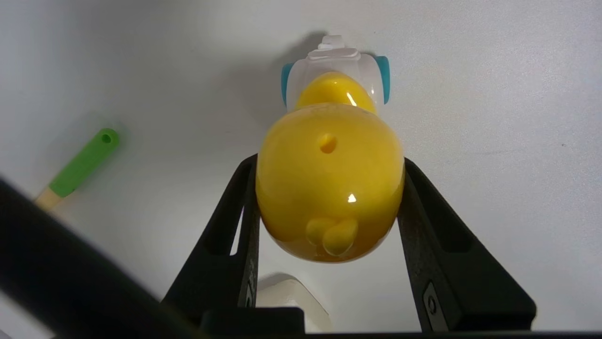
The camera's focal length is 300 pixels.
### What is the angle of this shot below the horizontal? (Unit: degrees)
65°.

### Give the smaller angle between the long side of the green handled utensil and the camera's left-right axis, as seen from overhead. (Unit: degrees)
38°.

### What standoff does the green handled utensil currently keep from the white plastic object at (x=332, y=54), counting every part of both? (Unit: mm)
129 mm.

